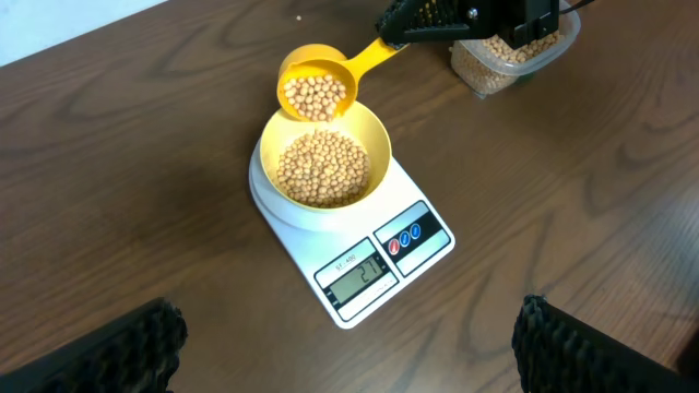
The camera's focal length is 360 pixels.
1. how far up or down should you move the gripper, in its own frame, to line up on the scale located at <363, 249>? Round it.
In the tool frame, the vertical correction needed to align with the scale located at <363, 249> is 5 inches down.
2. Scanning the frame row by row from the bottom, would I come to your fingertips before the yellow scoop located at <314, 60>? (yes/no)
Yes.
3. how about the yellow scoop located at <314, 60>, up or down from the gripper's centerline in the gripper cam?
Needs to go up.
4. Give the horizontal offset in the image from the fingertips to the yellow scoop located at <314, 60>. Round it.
Around 1 inch left.
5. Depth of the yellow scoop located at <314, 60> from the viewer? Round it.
The camera is 11 inches from the yellow scoop located at <314, 60>.
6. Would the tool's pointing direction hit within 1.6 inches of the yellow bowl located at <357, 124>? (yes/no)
yes
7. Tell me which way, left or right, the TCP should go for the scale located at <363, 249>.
The scale? right.
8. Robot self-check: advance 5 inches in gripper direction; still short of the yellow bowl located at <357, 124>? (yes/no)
yes
